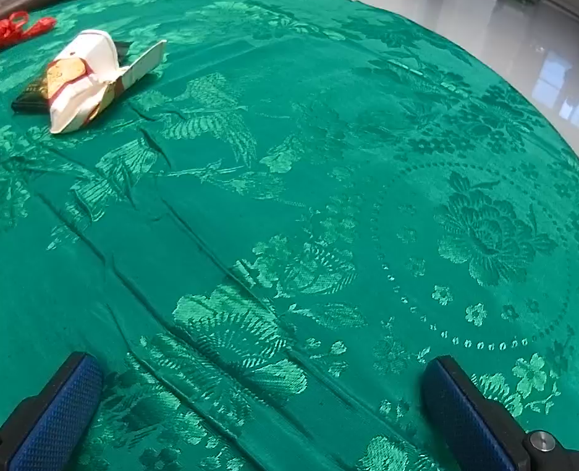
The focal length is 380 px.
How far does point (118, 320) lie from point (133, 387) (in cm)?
2.4

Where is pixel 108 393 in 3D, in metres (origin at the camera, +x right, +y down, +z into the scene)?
(-0.053, 0.047, 0.098)

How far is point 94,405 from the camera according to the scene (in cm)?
9.3

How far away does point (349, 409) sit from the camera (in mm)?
98

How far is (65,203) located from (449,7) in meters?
2.628

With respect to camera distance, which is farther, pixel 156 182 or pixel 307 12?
pixel 307 12

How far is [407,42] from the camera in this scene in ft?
0.948

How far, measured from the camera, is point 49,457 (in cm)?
6.5

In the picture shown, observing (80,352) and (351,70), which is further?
(351,70)

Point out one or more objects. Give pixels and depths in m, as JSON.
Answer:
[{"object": "carton", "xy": [86, 82], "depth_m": 0.182}]

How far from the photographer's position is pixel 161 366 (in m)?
0.104

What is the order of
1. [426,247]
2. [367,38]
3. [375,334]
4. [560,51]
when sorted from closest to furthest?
[375,334] < [426,247] < [367,38] < [560,51]

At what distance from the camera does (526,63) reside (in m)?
1.593

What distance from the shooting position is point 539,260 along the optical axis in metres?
0.144

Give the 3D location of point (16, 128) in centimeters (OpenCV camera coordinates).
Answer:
(-16.5, -6.8, 18.4)

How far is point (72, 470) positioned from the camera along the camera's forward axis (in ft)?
0.268

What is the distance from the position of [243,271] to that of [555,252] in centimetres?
14.3

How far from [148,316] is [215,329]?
2.3 cm
